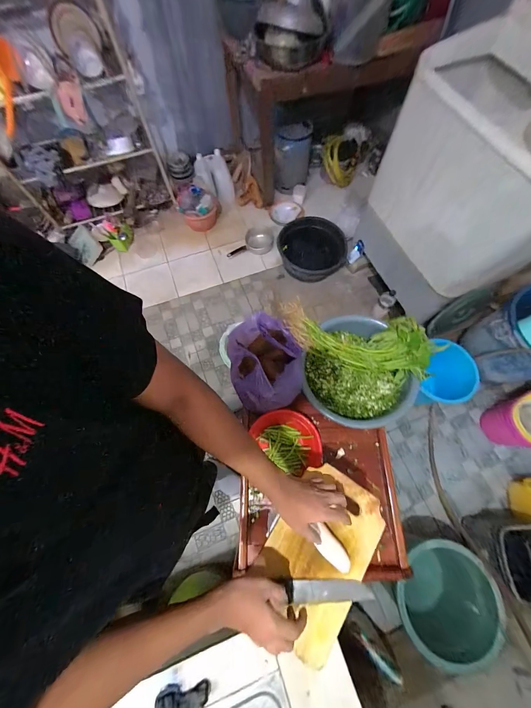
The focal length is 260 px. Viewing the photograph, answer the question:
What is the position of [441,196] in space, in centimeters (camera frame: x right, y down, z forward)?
(72.0, -64.5, 104.7)

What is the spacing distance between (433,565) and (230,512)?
856 mm

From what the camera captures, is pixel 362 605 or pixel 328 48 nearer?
pixel 362 605

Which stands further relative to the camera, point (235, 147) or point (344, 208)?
point (235, 147)

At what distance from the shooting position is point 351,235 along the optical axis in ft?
5.404

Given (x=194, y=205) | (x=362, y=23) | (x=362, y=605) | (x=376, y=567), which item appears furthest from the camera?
(x=194, y=205)

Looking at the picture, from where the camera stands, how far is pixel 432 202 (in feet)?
3.591

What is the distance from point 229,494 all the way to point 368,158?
7.937ft

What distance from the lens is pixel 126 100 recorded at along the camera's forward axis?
147.9 centimetres

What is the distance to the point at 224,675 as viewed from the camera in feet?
1.710

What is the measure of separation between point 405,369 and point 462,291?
75.2 cm

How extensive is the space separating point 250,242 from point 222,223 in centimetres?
28.3

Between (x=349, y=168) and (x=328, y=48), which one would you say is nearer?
(x=328, y=48)

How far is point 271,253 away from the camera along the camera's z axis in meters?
1.657

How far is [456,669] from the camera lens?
80.4 cm

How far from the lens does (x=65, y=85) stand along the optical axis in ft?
3.696

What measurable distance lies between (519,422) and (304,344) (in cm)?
124.5

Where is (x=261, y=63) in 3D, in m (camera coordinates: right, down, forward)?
(-0.018, -1.400, 1.231)

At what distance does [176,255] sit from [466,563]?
2.147m

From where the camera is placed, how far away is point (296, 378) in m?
0.667

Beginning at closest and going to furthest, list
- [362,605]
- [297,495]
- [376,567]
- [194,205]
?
[297,495] < [376,567] < [362,605] < [194,205]

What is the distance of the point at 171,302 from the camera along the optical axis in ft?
5.258

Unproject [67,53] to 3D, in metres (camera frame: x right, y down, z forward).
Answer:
(-0.912, -1.380, 1.176)
